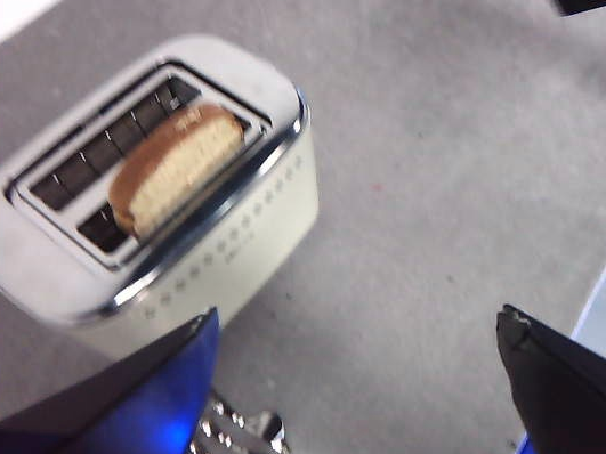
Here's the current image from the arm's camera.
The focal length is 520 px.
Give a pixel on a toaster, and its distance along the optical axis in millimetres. column 242, row 240, 414 mm
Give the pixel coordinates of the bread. column 174, row 164
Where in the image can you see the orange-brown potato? I can't spot any orange-brown potato.
